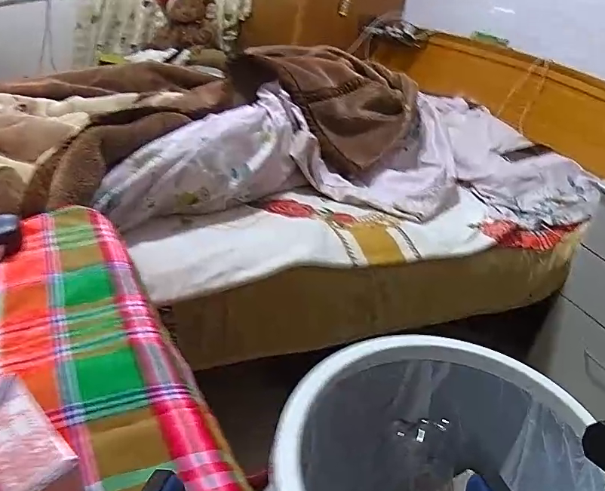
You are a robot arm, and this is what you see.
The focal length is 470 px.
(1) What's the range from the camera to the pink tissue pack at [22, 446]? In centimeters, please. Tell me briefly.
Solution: Depth: 15.2 cm.
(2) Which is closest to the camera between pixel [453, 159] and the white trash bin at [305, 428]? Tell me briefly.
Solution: Looks like the white trash bin at [305, 428].
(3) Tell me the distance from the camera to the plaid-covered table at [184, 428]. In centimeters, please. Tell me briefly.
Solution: It's roughly 23.7 cm from the lens.
